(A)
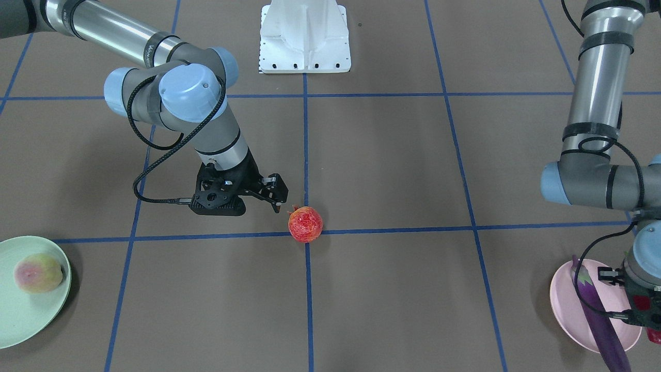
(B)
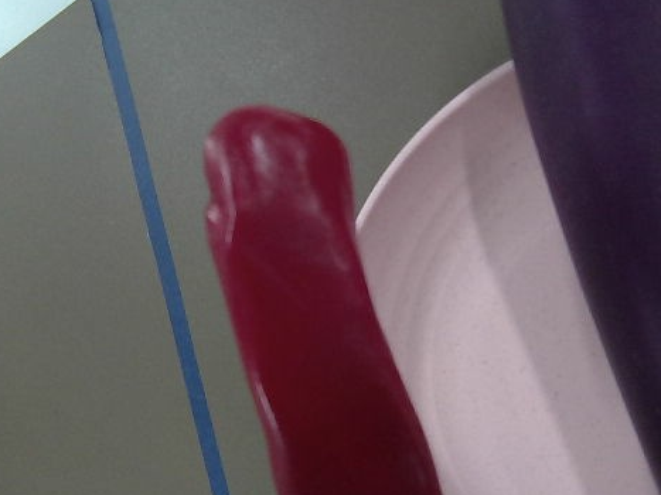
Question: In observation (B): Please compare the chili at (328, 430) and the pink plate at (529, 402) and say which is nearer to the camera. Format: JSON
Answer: {"value": "chili"}

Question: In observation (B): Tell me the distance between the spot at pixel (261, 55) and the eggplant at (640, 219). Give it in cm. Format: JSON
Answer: {"value_cm": 16.9}

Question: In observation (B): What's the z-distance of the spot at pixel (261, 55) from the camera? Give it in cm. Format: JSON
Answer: {"value_cm": 26.0}

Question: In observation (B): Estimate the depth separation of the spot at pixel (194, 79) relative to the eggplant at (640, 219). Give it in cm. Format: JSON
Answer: {"value_cm": 14.5}

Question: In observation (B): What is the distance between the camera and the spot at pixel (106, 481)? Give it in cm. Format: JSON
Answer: {"value_cm": 33.0}

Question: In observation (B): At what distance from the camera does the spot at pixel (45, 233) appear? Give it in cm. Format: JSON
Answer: {"value_cm": 34.0}

